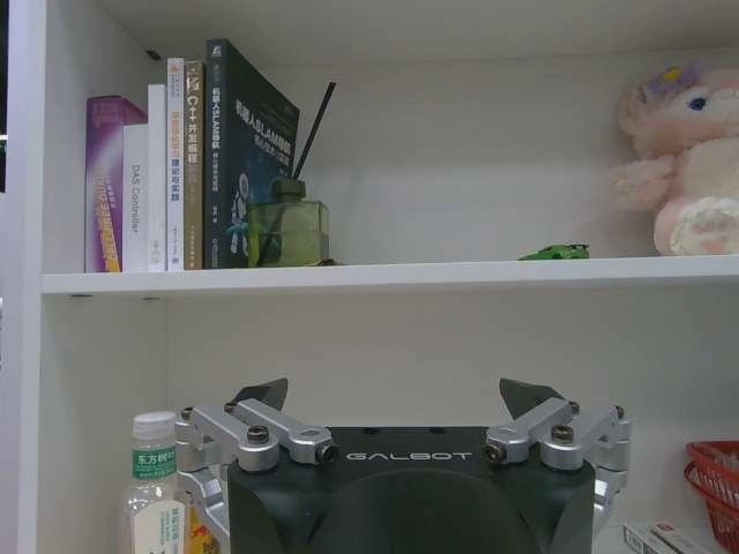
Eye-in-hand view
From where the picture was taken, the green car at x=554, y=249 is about 0.487 m away.
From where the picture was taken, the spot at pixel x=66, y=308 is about 0.466 m away.
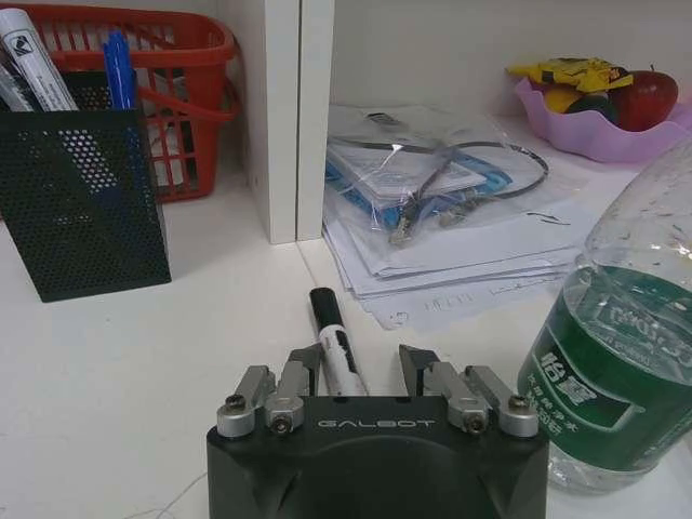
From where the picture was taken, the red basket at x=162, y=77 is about 0.277 m away.
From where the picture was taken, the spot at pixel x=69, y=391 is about 0.201 m away.
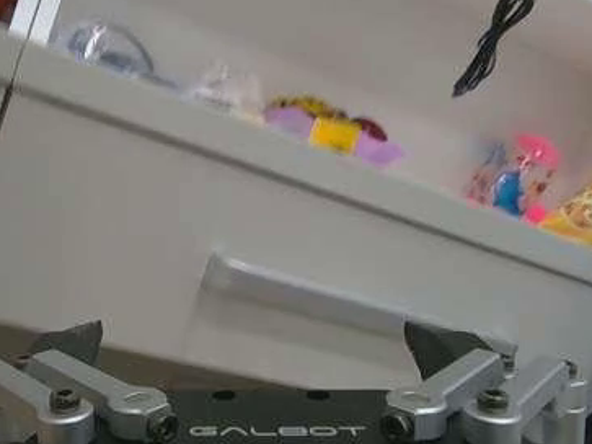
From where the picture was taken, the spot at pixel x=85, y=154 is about 0.318 m away.
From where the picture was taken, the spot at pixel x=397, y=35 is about 1.022 m away.
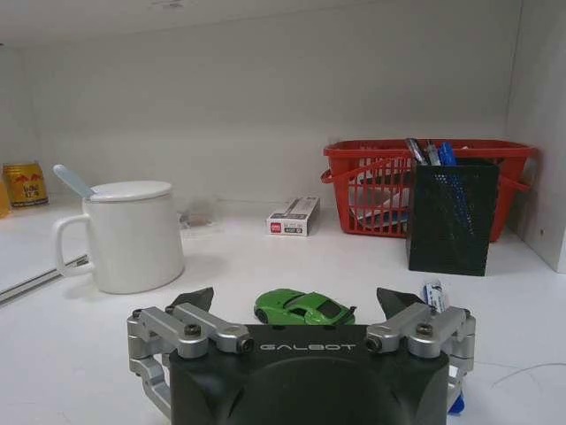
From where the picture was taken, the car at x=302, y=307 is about 0.254 m away.
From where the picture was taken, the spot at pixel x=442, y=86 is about 0.534 m away.
